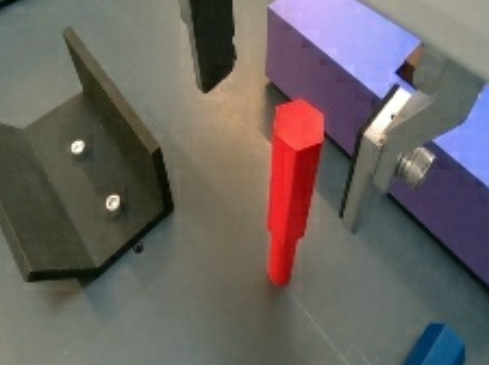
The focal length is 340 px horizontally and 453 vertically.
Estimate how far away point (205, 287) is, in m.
0.213
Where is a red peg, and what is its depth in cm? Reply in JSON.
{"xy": [298, 127], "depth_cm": 13.6}
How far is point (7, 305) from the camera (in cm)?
20.4
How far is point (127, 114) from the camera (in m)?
0.209
